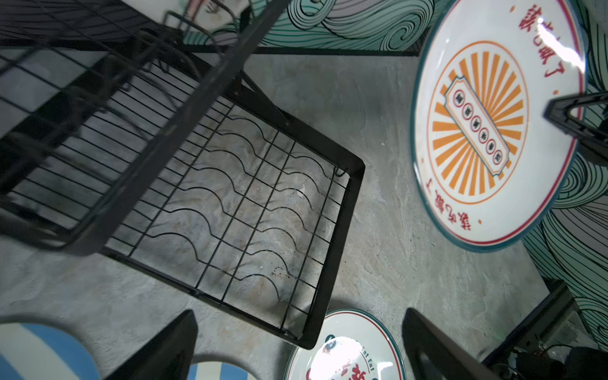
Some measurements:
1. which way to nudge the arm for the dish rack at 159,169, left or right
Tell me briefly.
Left!
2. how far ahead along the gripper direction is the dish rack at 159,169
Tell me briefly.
Close to 36 millimetres.
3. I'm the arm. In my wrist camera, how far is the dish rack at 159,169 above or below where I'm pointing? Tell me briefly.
Target offset 51 millimetres up.
